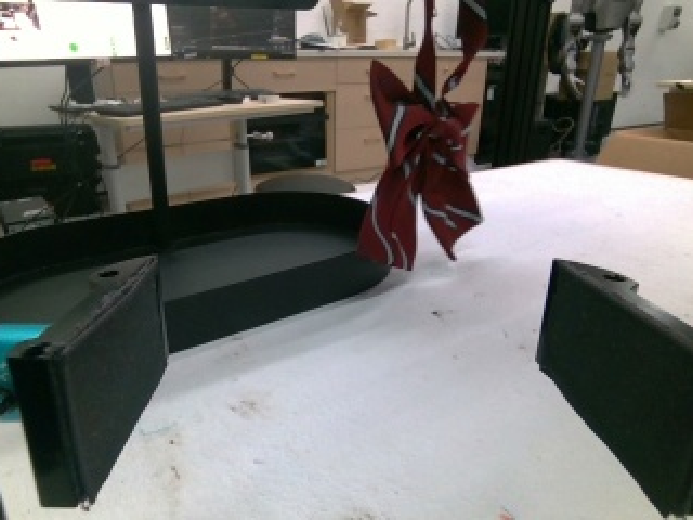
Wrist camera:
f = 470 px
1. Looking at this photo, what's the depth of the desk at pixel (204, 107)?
About 1.557 m
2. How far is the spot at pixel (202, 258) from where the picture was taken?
About 0.348 m
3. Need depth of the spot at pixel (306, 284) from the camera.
About 0.271 m
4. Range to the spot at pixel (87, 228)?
About 0.330 m
